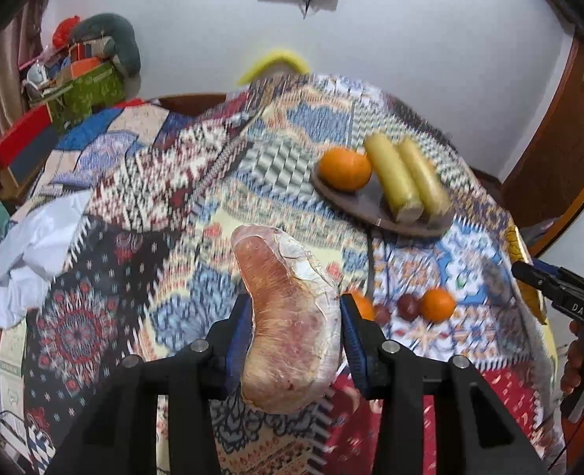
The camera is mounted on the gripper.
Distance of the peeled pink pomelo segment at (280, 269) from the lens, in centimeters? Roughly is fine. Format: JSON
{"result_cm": 12}
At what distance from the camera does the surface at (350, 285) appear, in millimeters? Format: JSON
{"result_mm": 197}
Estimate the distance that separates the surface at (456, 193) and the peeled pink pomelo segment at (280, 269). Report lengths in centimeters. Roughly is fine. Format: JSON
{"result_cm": 36}
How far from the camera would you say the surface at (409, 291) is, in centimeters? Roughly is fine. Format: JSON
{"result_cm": 20}
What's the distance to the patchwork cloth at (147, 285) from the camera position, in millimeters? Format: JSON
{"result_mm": 166}
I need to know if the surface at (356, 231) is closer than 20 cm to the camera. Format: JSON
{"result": false}
